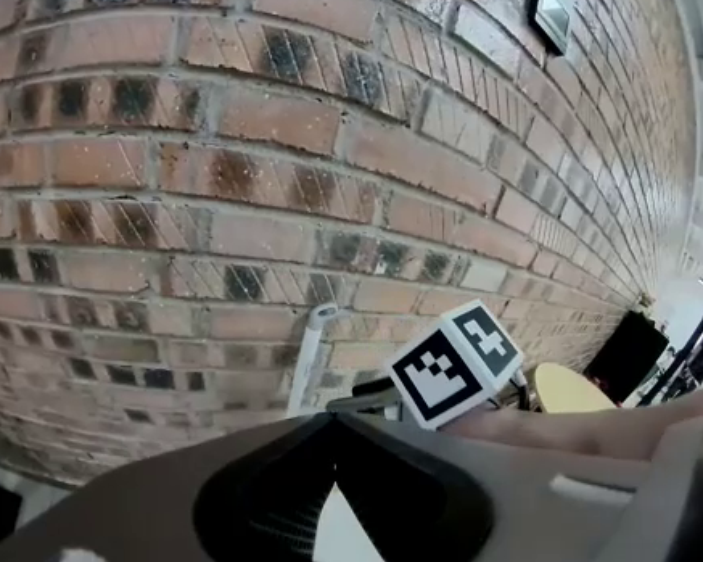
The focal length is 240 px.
**Question:** distance pixel column 337, row 255 and pixel column 443, row 369
[cm] Digits only.
**Answer:** 17.9

**Question:** From where this photo was taken, how far away is pixel column 197, row 142? [cm] Digits only.
**Answer:** 18.4

**Question:** Camera-to-pixel column 443, row 369 range? [cm] Digits only.
**Answer:** 16.7

**Question:** Which is nearer in depth, pixel column 337, row 255 or pixel column 150, row 147?
**Answer:** pixel column 150, row 147

